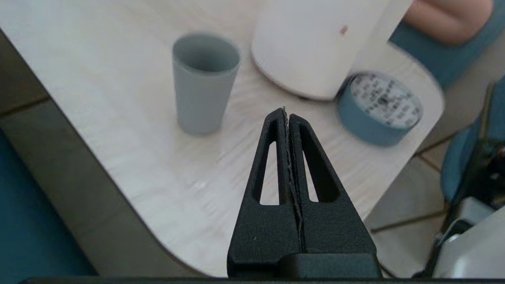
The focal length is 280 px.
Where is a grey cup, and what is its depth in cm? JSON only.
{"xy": [205, 82], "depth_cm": 30.3}
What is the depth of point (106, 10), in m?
0.527
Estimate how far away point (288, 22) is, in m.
0.399
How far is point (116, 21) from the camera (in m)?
0.509
